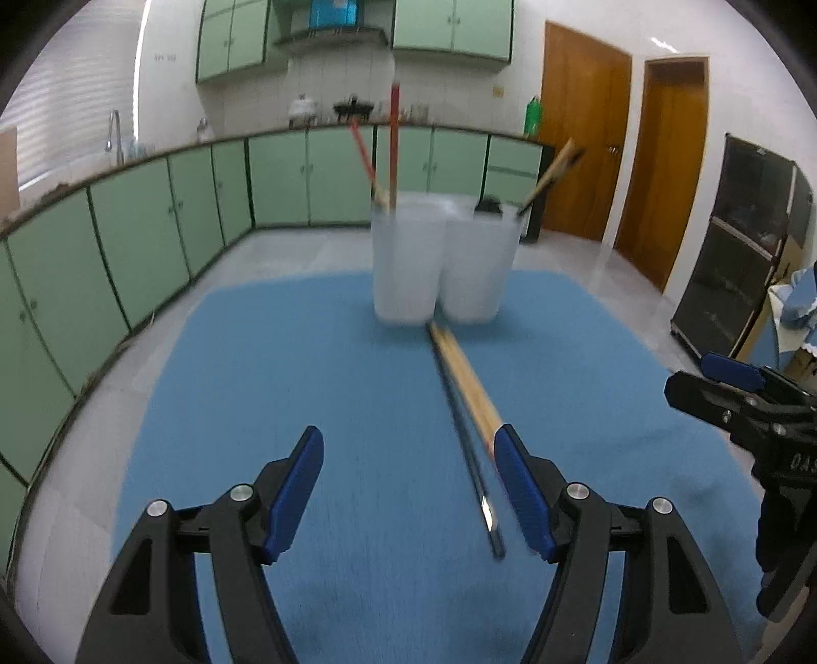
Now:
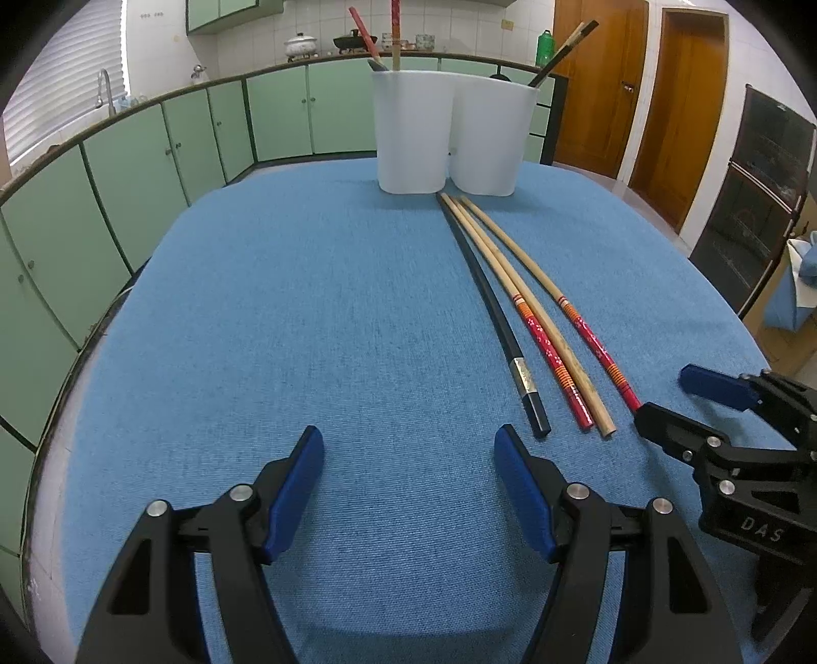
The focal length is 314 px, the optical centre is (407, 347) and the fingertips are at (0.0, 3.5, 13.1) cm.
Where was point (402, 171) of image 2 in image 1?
[395, 301]
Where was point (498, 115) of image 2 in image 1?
[483, 254]
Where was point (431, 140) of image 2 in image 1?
[422, 277]
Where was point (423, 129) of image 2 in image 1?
[415, 267]
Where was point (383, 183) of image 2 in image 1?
[378, 307]
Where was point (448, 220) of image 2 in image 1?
[435, 358]
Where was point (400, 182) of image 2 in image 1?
[394, 310]
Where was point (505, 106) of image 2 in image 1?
[491, 245]
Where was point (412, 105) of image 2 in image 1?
[406, 245]
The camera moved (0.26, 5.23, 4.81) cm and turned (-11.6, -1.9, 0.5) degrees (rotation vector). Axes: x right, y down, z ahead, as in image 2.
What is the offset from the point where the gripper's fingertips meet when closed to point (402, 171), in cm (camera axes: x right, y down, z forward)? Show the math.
Match in image 1: (395, 301)
Lens distortion: too large to triangulate
Estimated depth ≈ 24.8 cm
Right of the camera ≈ -0.5 cm
Down from the camera ≈ -15.6 cm
From the fingertips = (right, down, depth) - fingertips = (-0.5, -15.6, 24.8) - (0.0, 3.5, 13.1) = (-0.5, -19.1, 11.7) cm
Would the fingertips close on that exact spot? no
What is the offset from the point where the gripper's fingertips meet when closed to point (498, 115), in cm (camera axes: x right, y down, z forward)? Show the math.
Match in image 1: (483, 254)
Lens distortion: too large to triangulate
Estimated depth ≈ 20.6 cm
Right of the camera ≈ 7.7 cm
Down from the camera ≈ -19.8 cm
From the fingertips = (right, down, depth) - fingertips = (7.7, -19.8, 20.6) - (0.0, 3.5, 13.1) = (7.7, -23.3, 7.5) cm
Would the fingertips close on that exact spot? no
